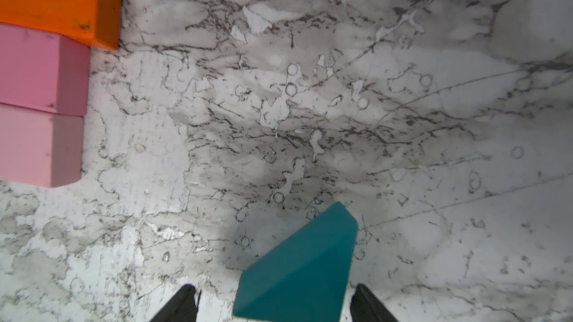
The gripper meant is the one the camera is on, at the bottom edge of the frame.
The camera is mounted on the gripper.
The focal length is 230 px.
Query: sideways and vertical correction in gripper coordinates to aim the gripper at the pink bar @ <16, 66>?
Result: 10 cm left, 8 cm up
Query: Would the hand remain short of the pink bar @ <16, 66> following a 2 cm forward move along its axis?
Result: Yes
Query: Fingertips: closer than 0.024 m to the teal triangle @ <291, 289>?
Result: Yes
